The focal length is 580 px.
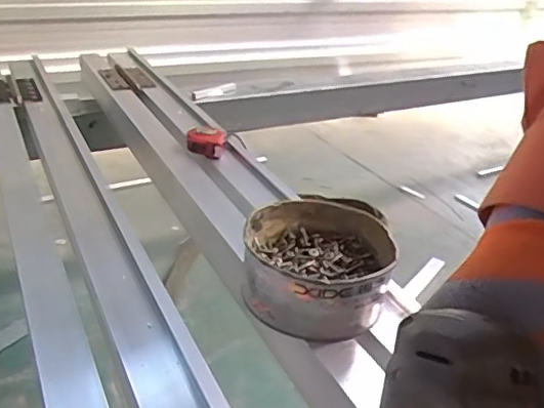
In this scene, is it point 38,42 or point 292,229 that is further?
point 38,42

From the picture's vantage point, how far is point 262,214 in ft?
2.276

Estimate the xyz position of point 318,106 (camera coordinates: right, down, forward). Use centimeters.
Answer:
(13.8, -29.4, 175.1)

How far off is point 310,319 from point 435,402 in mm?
386

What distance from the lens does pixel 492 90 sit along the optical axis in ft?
7.076

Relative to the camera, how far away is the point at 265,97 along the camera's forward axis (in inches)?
65.95

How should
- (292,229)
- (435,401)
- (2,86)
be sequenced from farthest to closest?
(2,86)
(292,229)
(435,401)

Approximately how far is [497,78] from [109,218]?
5.770ft

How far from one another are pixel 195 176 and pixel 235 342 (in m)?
0.640

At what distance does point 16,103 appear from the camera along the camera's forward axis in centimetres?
118.6

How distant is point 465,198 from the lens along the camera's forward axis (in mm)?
2548

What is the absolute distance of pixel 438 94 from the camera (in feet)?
6.715

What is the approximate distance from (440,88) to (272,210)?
151.1 cm

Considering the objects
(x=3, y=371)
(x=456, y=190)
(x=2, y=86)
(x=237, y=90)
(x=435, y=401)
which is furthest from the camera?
(x=456, y=190)

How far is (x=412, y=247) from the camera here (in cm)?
199.6

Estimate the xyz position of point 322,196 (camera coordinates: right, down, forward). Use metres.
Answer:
(0.199, -0.030, 2.318)

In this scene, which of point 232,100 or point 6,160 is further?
point 232,100

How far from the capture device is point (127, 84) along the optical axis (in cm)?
134.6

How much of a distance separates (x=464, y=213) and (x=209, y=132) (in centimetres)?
153.4

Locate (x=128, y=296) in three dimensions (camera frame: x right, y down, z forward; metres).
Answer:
(-0.161, 0.104, 0.648)

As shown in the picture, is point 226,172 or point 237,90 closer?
point 226,172

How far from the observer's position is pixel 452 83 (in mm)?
2042

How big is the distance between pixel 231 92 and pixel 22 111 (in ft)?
1.917
